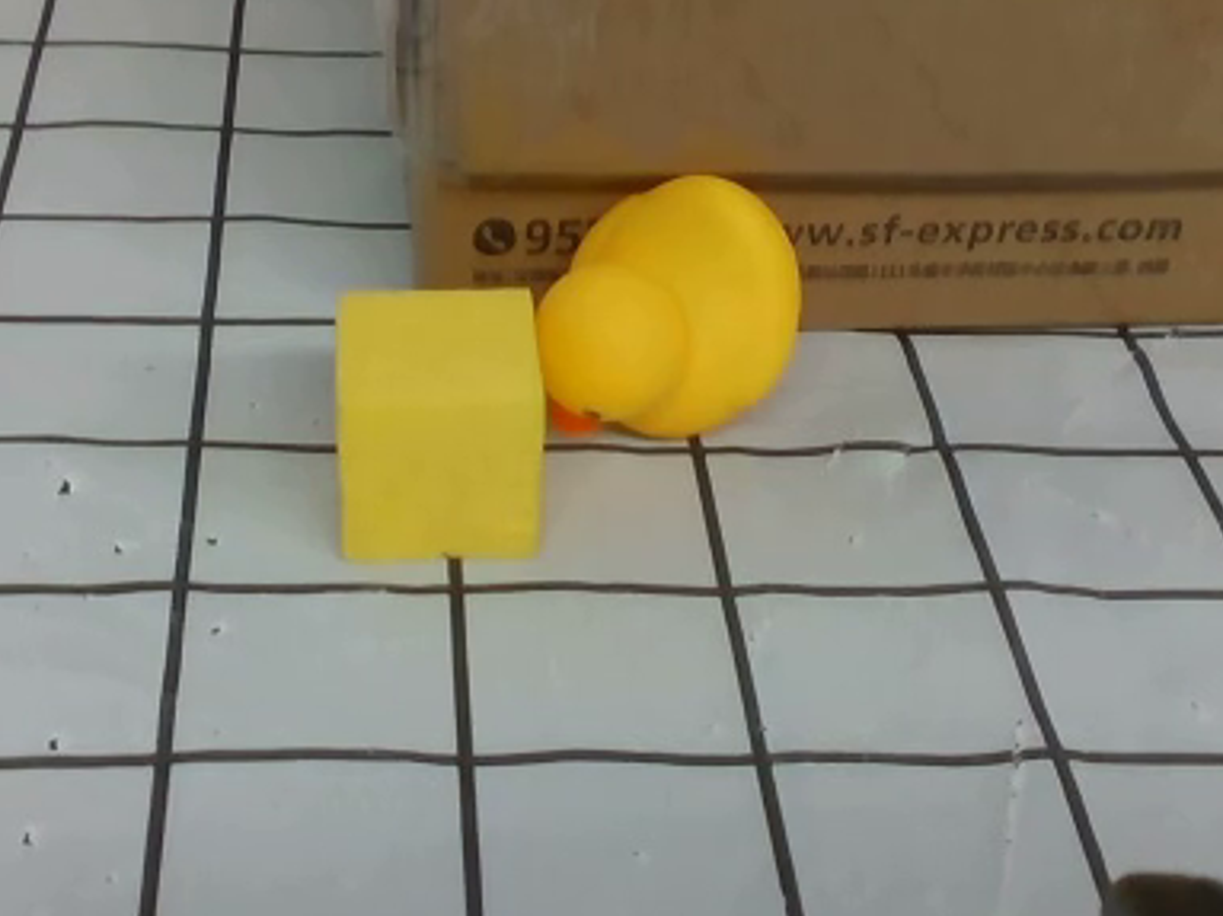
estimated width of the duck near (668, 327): 2in
